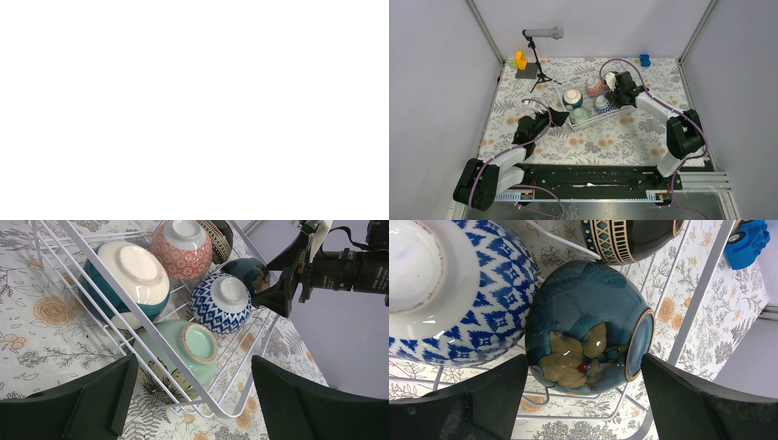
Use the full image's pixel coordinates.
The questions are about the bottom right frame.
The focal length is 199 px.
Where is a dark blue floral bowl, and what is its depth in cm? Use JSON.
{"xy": [586, 325], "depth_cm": 12.8}
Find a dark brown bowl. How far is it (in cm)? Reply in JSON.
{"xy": [628, 240], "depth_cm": 14.7}
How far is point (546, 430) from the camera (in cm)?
27.5
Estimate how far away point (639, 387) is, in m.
0.337
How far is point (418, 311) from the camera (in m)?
0.094
